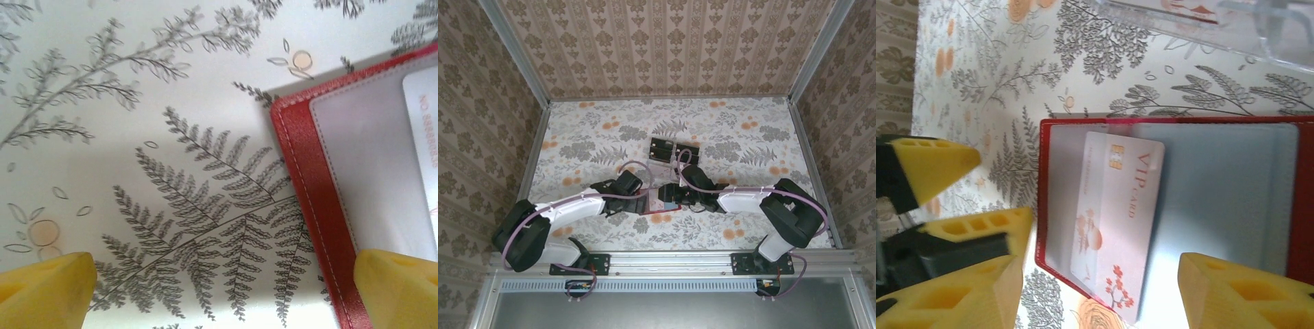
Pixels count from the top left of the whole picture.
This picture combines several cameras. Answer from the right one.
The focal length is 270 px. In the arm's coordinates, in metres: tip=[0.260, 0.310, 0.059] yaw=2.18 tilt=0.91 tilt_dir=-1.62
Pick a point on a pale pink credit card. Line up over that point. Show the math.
Pale pink credit card: pixel (1114, 220)
Going straight down, the gripper lands at: (1161, 246)
Error right in the image ~ -0.023 m
Error up in the image ~ 0.010 m
Image right, in the arm's axes = (cos(yaw), sin(yaw)) = (cos(2.18), sin(2.18)) = (-0.572, 0.820)
Image up, in the arm's axes = (-sin(yaw), cos(yaw)) = (-0.820, -0.572)
Move = error right * image right + error up * image up = -0.023 * (-0.572, 0.820) + 0.010 * (-0.820, -0.572) = (0.005, -0.025) m
Goal = tip + move = (0.260, 0.310) + (0.005, -0.025) = (0.265, 0.285) m
Length of the move = sqrt(0.005**2 + (-0.025)**2) = 0.025 m
Already lined up (within 0.02 m)? 0.025 >= 0.02, so no
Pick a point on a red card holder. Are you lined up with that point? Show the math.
Red card holder: pixel (1231, 177)
Going straight down, the gripper lands at: (1161, 246)
Error right in the image ~ 0.032 m
Error up in the image ~ 0.030 m
Image right, in the arm's axes = (cos(yaw), sin(yaw)) = (cos(2.18), sin(2.18)) = (-0.572, 0.820)
Image up, in the arm's axes = (-sin(yaw), cos(yaw)) = (-0.820, -0.572)
Move = error right * image right + error up * image up = 0.032 * (-0.572, 0.820) + 0.030 * (-0.820, -0.572) = (-0.043, 0.009) m
Goal = tip + move = (0.260, 0.310) + (-0.043, 0.009) = (0.217, 0.319) m
Length of the move = sqrt((-0.043)**2 + 0.009**2) = 0.044 m
Lined up (within 0.02 m)? 0.044 >= 0.02, so no
